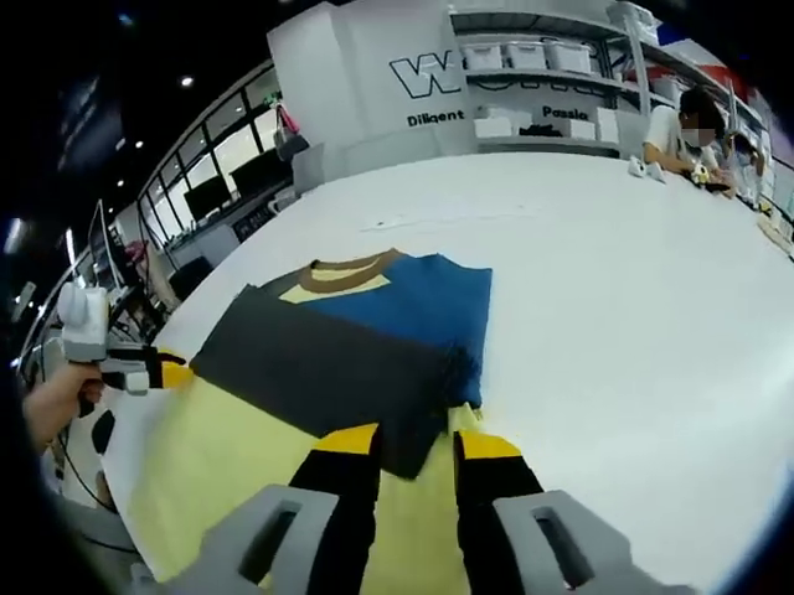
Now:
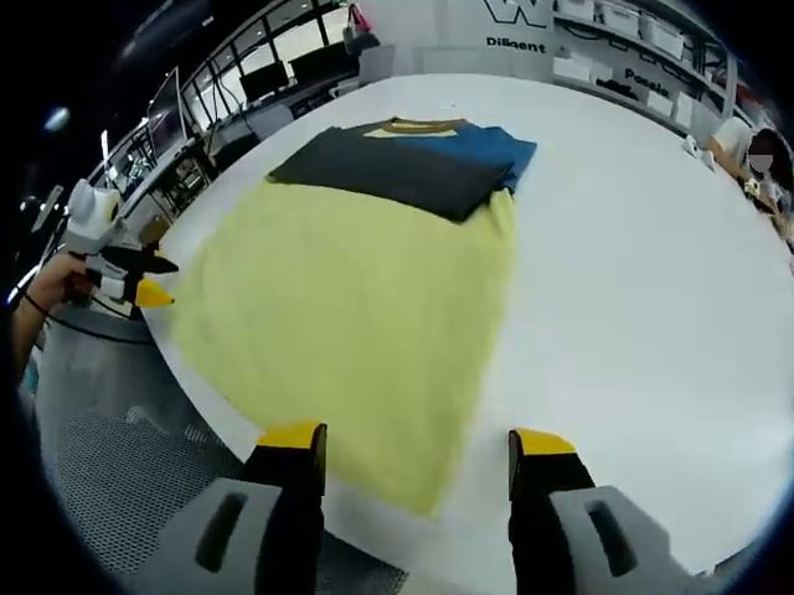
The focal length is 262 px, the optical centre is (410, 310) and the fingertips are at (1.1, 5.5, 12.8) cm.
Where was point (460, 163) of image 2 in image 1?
[392, 346]
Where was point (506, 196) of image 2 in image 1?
[469, 415]
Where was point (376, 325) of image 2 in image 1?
out of view
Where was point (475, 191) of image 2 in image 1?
[421, 417]
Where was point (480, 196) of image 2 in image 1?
[433, 425]
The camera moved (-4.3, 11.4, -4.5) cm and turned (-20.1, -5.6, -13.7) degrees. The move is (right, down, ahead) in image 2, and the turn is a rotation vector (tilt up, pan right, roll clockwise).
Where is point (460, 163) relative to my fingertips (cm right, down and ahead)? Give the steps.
Same point in image 1: (392, 346)
Lens distortion: too large to triangulate
Estimated depth ≈ 24.0 cm
Right of the camera ≈ 5.3 cm
Down from the camera ≈ -15.5 cm
Offset = (right, down, depth) − fingertips = (5.3, -15.5, 24.0) − (1.1, 5.5, 12.8) = (4.2, -21.0, 11.2) cm
Between the fingers? no
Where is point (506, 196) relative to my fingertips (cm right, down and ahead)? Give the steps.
Same point in image 1: (469, 415)
Lens distortion: too large to triangulate
Estimated depth ≈ 20.0 cm
Right of the camera ≈ 8.3 cm
Down from the camera ≈ -9.8 cm
Offset = (right, down, depth) − fingertips = (8.3, -9.8, 20.0) − (1.1, 5.5, 12.8) = (7.2, -15.3, 7.2) cm
Between the fingers? no
